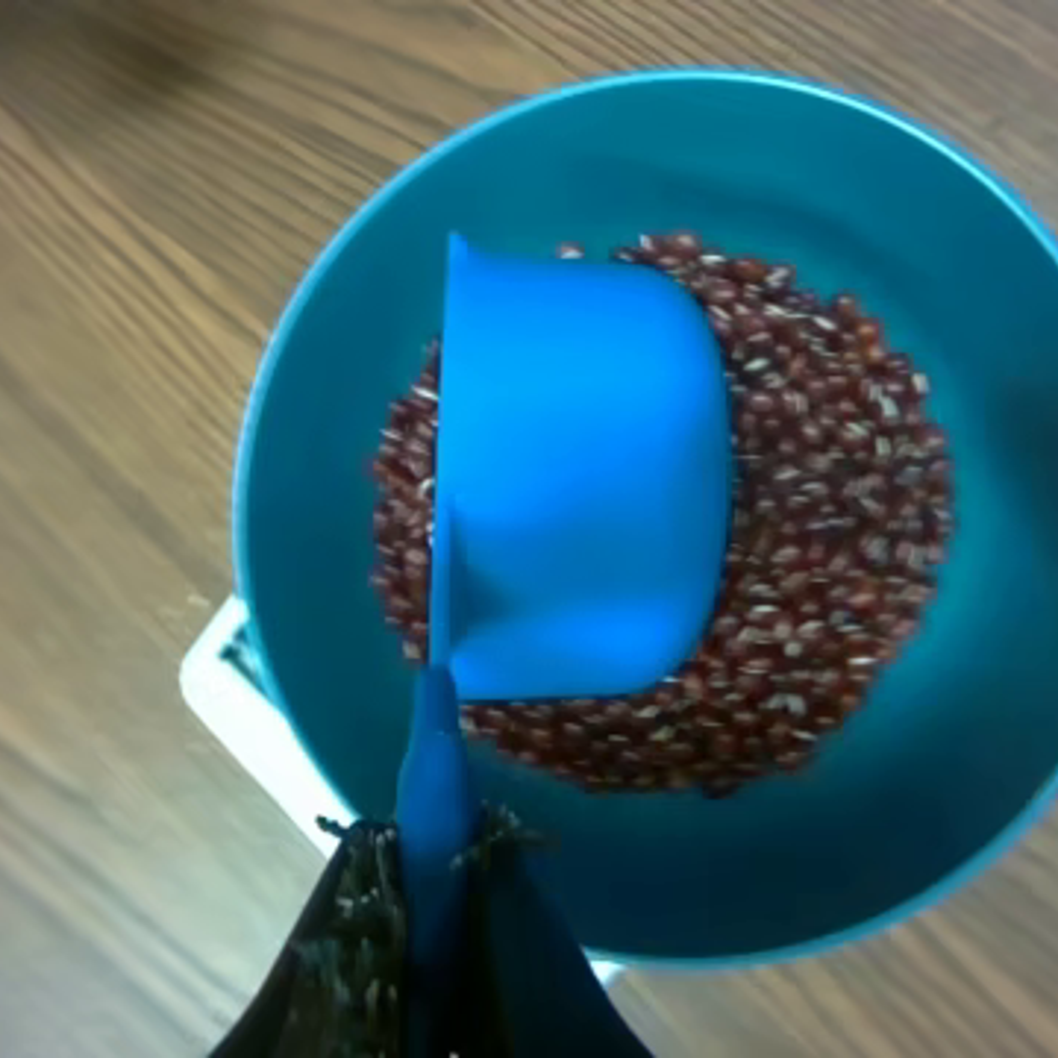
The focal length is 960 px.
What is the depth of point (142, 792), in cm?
32.1
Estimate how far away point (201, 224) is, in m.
0.32
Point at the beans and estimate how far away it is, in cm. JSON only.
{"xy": [839, 601], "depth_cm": 21.6}
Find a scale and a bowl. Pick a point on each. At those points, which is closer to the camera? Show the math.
Scale: pixel (227, 683), depth ≈ 29.7 cm
Bowl: pixel (1027, 324), depth ≈ 17.2 cm
Comparison: 17.2 < 29.7
Closer to the camera: bowl
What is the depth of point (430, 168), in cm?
19.3
